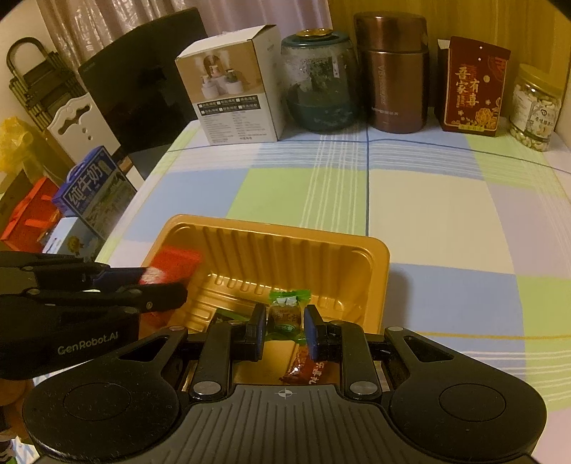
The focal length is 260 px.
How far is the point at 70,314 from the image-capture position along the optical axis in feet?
0.268

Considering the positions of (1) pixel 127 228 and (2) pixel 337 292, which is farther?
(1) pixel 127 228

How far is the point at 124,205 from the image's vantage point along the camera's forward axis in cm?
76.2

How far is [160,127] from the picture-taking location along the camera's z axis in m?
0.655

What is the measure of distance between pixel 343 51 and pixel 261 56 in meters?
0.116

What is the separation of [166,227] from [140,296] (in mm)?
128

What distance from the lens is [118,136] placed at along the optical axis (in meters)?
0.698

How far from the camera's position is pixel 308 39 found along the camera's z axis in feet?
0.979

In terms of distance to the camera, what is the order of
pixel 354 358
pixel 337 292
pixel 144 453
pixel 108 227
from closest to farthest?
pixel 144 453, pixel 354 358, pixel 337 292, pixel 108 227

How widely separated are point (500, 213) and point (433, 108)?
264mm

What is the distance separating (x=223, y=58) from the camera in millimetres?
300

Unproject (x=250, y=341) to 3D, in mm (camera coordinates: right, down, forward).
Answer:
(-12, 33, 89)

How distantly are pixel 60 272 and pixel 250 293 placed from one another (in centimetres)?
17.8

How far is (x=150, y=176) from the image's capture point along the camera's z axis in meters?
0.443

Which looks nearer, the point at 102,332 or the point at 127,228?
the point at 102,332

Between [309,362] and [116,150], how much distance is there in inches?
53.74

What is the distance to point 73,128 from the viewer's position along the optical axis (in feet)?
2.799

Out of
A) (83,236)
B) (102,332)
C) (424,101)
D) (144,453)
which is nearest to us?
(144,453)

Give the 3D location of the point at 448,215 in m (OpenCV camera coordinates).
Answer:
(0.189, -0.036, 0.264)

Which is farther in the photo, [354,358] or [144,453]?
[354,358]

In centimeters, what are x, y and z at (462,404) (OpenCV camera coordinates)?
(4.2, 3.7, 4.4)

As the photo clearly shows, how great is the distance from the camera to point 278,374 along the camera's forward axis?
21.0cm

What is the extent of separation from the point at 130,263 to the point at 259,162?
0.240 metres
